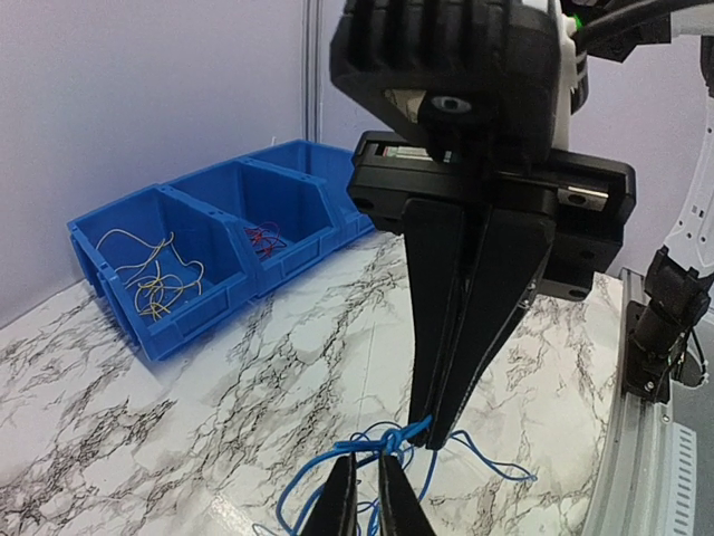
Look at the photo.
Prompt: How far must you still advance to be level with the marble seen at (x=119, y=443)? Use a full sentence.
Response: To be level with the marble seen at (x=119, y=443), the gripper must still advance 12.6 cm.

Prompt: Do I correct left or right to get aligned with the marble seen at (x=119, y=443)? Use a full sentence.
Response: Relative to the end effector, the marble seen at (x=119, y=443) falls on the left.

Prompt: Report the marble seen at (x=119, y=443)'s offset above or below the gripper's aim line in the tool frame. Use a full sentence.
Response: The up/down offset of the marble seen at (x=119, y=443) from the tool axis, in gripper coordinates, is 17.5 cm down.

